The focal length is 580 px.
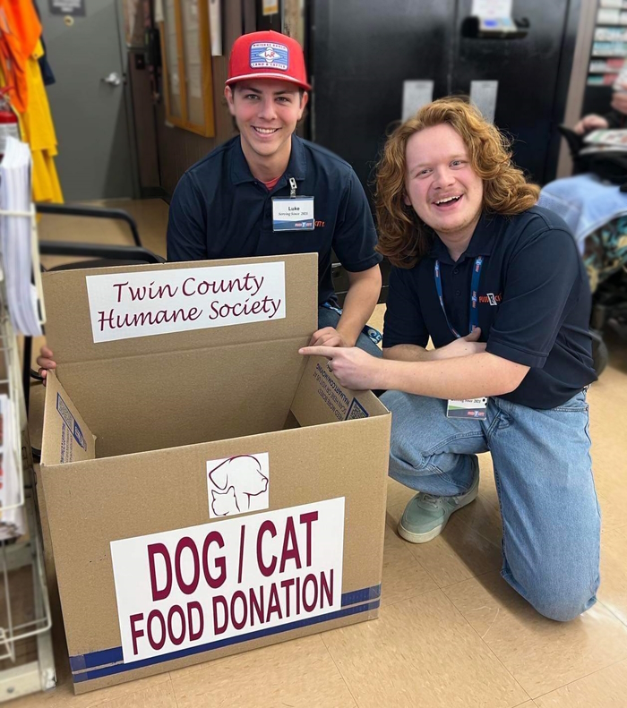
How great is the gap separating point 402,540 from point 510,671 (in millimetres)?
348

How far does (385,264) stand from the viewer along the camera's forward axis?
2438mm

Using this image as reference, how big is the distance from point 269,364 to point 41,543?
529mm

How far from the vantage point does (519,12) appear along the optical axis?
204 centimetres

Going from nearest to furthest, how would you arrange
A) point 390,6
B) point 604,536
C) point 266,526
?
1. point 266,526
2. point 604,536
3. point 390,6

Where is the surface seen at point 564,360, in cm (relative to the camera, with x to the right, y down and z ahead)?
(47, 1, 109)

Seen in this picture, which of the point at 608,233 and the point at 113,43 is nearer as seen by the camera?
the point at 113,43

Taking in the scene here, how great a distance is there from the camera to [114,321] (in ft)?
3.42

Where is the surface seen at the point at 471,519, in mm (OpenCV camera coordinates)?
(362, 379, 1317)

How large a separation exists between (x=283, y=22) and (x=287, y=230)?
0.94m

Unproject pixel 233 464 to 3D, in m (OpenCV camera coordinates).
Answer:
(-0.11, 0.16, 0.81)

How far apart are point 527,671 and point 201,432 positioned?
30.3 inches

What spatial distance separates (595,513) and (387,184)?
0.74 m

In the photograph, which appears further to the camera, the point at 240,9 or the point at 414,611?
the point at 240,9

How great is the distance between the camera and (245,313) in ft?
3.69

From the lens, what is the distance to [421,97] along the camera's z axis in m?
2.16

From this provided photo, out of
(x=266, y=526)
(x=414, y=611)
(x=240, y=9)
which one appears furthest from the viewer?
(x=240, y=9)

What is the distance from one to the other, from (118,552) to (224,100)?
1149 mm

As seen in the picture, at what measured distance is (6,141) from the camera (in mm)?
717

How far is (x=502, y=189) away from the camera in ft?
3.36

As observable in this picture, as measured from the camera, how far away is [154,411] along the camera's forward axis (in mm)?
1209

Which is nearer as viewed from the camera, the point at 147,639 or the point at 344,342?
the point at 147,639

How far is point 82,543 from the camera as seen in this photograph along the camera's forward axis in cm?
80
